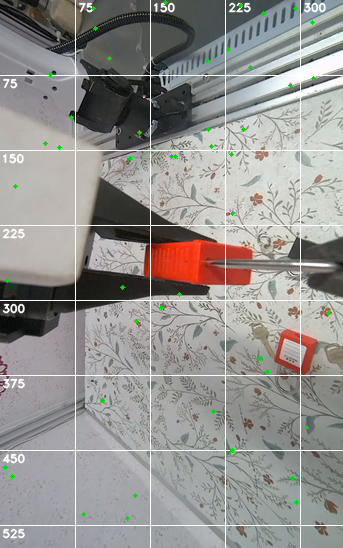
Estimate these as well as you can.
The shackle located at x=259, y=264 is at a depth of 98 millimeters.
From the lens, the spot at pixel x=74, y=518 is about 516 millimeters away.
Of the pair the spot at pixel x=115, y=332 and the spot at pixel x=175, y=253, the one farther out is the spot at pixel x=115, y=332.
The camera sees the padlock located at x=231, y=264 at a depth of 107 millimeters.
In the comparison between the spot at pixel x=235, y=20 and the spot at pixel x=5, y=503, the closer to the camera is the spot at pixel x=235, y=20.
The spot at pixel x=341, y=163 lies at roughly 280 millimeters from the camera.
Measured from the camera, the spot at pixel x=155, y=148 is 483 millimeters away.
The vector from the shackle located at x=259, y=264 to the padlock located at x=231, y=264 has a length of 13 millimeters.
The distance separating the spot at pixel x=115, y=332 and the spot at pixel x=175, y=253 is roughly 539 millimeters.
